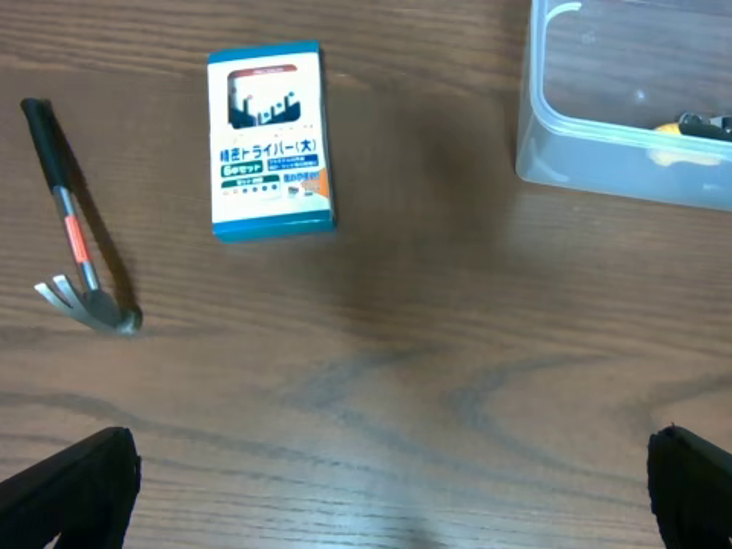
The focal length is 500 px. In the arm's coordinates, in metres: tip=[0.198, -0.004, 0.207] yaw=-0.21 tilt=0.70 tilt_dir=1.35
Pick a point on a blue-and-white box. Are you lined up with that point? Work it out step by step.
Blue-and-white box: at (269, 134)
Spot straight below the gripper: (400, 412)
Error right in the image ≈ -0.091 m
Error up in the image ≈ 0.176 m
Image right, in the arm's axes = (cos(yaw), sin(yaw)) = (cos(-0.21), sin(-0.21)) = (0.978, -0.208)
Image up, in the arm's axes = (-sin(yaw), cos(yaw)) = (0.208, 0.978)
Move = error right × image right + error up × image up = -0.091 × (0.978, -0.208) + 0.176 × (0.208, 0.978) = (-0.052, 0.191) m
New position = tip + move = (0.198, -0.004) + (-0.052, 0.191) = (0.146, 0.187) m
Length of the move = √((-0.052)² + 0.191²) = 0.198 m
Lined up (within 0.02 m)? 0.198 ≥ 0.02, so no
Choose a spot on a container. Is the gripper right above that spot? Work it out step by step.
Container: at (635, 61)
Spot straight below the gripper: (400, 412)
Error right in the image ≈ 0.169 m
Error up in the image ≈ 0.253 m
Image right, in the arm's axes = (cos(yaw), sin(yaw)) = (cos(-0.21), sin(-0.21)) = (0.978, -0.208)
Image up, in the arm's axes = (-sin(yaw), cos(yaw)) = (0.208, 0.978)
Move = error right × image right + error up × image up = 0.169 × (0.978, -0.208) + 0.253 × (0.208, 0.978) = (0.218, 0.212) m
New position = tip + move = (0.198, -0.004) + (0.218, 0.212) = (0.416, 0.208) m
Length of the move = √(0.218² + 0.212²) = 0.304 m
Lined up (within 0.02 m)? 0.304 ≥ 0.02, so no
